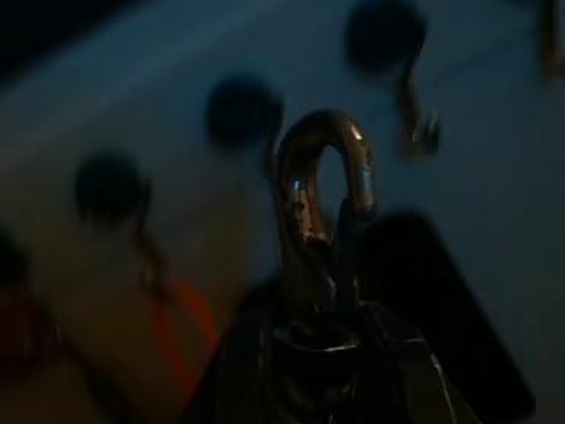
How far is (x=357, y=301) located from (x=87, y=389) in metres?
0.122

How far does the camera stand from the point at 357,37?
0.532ft

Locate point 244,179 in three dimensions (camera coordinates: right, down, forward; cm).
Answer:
(-1.1, -0.9, 17.1)

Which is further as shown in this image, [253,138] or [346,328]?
[253,138]

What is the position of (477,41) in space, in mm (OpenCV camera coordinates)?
(52, -45, 167)

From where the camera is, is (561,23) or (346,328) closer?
(346,328)

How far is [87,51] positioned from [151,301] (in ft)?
0.238

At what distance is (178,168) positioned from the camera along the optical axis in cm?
16.8

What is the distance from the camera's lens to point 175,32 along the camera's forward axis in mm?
156

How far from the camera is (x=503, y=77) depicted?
171mm

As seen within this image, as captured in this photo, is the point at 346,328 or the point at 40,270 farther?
the point at 40,270

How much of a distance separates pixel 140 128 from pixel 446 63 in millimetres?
84

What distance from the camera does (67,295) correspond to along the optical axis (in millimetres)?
177

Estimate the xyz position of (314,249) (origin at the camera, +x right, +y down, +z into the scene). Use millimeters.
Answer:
(5, 6, 102)

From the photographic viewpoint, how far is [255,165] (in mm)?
170

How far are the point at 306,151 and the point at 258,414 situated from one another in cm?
4.7

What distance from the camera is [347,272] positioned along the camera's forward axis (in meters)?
0.103

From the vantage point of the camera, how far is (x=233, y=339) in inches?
3.63

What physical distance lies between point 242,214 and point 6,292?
73 millimetres

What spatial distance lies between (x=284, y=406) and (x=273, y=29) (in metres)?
0.097

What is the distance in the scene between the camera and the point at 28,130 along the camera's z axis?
0.160m
